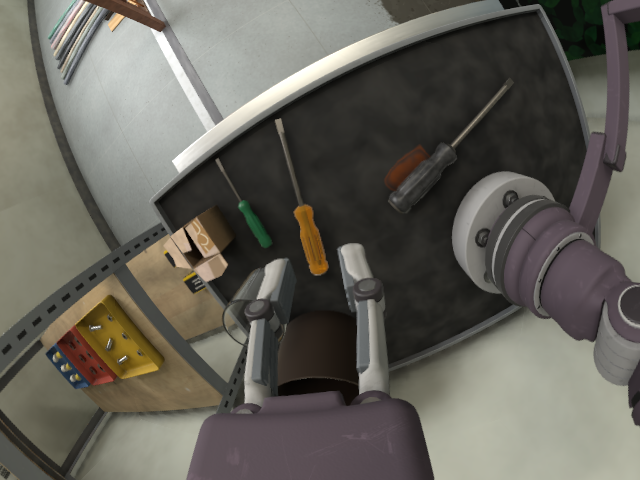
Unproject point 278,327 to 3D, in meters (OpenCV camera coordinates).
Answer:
(-0.018, 0.038, 0.109)

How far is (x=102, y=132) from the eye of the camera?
3.955 ft

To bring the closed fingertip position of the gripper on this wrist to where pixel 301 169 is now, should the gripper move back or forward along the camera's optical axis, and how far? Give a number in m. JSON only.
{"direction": "forward", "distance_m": 0.192}

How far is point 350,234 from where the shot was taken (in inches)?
13.70

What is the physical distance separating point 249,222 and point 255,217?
1.0 centimetres

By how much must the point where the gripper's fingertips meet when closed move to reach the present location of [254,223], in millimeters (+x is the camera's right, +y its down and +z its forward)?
(-83, -41, 207)

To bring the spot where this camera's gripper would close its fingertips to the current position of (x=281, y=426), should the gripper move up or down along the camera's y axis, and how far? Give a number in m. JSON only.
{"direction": "down", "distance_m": 0.021}

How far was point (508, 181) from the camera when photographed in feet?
0.856

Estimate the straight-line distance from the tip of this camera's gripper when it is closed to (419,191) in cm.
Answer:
21.7

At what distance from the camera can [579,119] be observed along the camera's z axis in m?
0.248

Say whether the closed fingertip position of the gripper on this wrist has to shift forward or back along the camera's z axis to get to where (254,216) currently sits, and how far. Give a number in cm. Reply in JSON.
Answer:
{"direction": "forward", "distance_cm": 20.7}

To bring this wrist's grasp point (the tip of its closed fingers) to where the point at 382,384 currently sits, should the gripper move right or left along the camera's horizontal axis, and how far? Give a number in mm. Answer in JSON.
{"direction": "right", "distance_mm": 20}

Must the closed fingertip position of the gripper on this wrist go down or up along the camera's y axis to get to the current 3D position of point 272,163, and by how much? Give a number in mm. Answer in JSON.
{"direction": "up", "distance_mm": 116}

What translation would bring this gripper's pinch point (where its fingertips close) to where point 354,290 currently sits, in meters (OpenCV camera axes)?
(0.015, -0.001, -0.027)

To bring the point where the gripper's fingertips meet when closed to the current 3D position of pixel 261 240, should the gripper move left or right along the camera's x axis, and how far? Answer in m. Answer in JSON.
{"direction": "left", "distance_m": 0.075}

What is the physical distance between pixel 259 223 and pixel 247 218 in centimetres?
1.7

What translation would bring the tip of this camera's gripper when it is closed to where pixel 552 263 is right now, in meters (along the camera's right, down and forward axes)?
(0.221, 0.002, 0.054)

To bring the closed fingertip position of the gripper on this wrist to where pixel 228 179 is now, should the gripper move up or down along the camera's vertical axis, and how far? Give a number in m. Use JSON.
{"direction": "up", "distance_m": 0.098}

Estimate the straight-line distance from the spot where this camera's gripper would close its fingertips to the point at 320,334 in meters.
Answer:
0.242

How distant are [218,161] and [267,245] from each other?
128 mm
